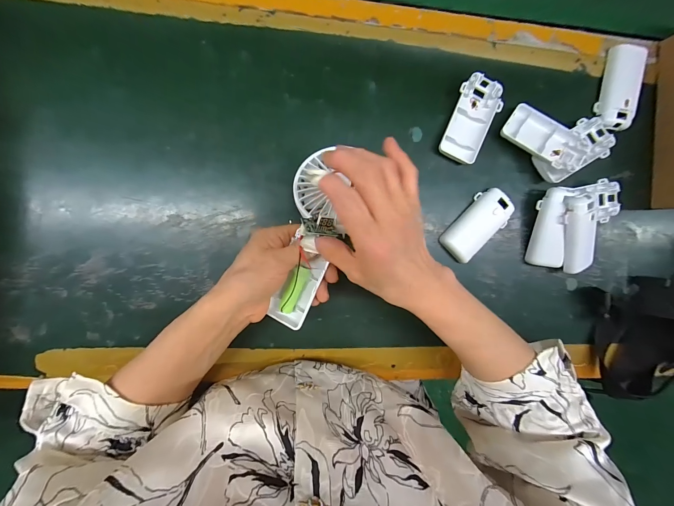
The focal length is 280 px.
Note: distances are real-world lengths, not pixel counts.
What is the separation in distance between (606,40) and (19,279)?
72.9 centimetres

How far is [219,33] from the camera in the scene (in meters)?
0.295

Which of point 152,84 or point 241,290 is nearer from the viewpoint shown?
point 241,290

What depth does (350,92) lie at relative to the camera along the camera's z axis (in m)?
0.313

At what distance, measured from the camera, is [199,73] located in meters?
0.297

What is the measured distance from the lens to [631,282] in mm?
380

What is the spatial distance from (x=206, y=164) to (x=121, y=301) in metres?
0.173

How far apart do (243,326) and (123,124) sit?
24.7 centimetres

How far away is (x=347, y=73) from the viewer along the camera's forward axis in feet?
1.024

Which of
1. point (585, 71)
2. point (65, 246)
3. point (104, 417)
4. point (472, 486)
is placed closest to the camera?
point (472, 486)

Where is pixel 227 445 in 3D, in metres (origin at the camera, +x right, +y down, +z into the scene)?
(-0.081, 0.143, 0.211)

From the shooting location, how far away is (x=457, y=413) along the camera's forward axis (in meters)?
0.320

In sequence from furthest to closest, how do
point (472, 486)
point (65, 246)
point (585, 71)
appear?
point (585, 71), point (65, 246), point (472, 486)

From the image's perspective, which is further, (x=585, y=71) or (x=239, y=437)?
(x=585, y=71)

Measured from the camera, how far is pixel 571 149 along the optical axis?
33.1 centimetres

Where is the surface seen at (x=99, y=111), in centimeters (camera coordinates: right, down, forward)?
(-24.5, -14.7, 29.3)

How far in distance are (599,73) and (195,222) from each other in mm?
510

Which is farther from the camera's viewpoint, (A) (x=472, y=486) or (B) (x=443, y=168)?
(B) (x=443, y=168)

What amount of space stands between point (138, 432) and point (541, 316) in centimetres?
46.3

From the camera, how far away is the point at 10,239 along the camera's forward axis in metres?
0.291

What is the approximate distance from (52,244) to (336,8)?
386 millimetres

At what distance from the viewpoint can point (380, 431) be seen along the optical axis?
0.227m

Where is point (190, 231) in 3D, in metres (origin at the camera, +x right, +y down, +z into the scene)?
(-0.158, -0.023, 0.306)
